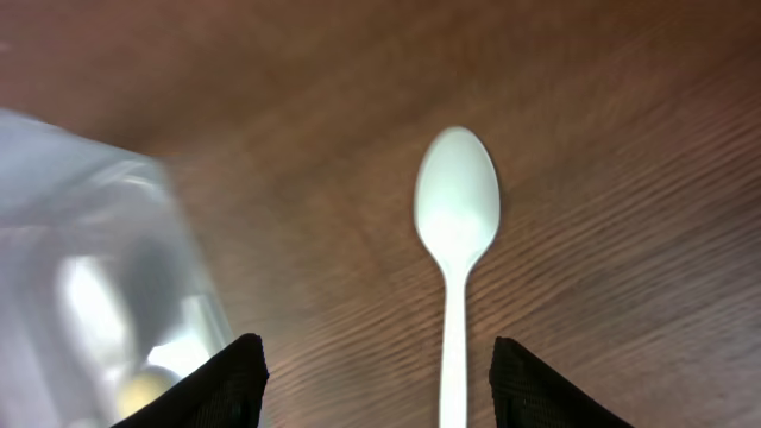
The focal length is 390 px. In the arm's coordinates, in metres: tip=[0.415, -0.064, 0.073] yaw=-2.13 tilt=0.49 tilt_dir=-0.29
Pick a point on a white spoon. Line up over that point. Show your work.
White spoon: pixel (458, 188)
Where the gripper would land: (402, 298)
Gap right in the picture ≈ 0.024 m
Gap up in the picture ≈ 0.049 m
Picture right, in the arm's axes = (cos(yaw), sin(yaw)) = (cos(-2.13), sin(-2.13)) = (-0.531, -0.848)
Picture up, in the arm's axes = (-sin(yaw), cos(yaw)) = (0.848, -0.531)
Move = gap right * picture right + gap up * picture up = 0.024 * (-0.531, -0.848) + 0.049 * (0.848, -0.531) = (0.029, -0.046) m
Target = tip + move = (0.415, -0.064) + (0.029, -0.046) = (0.444, -0.110) m
Length of the move = sqrt(0.029^2 + (-0.046)^2) = 0.054 m
Lined up before the move (within 0.02 m)? 0.054 >= 0.02, so no
